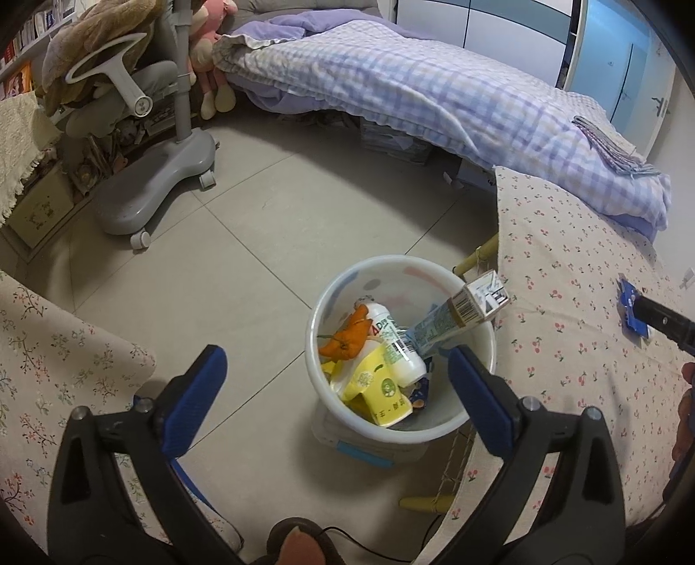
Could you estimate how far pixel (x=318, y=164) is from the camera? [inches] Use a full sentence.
Looking through the camera, pixel (x=318, y=164) is about 36 in away.
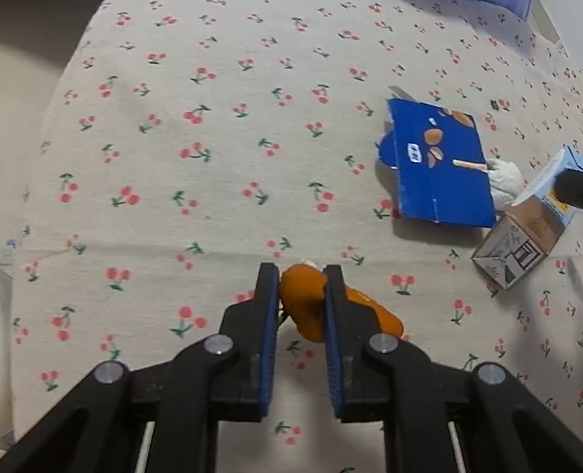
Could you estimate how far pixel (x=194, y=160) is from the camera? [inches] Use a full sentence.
Looking through the camera, pixel (x=194, y=160) is about 8 in away.
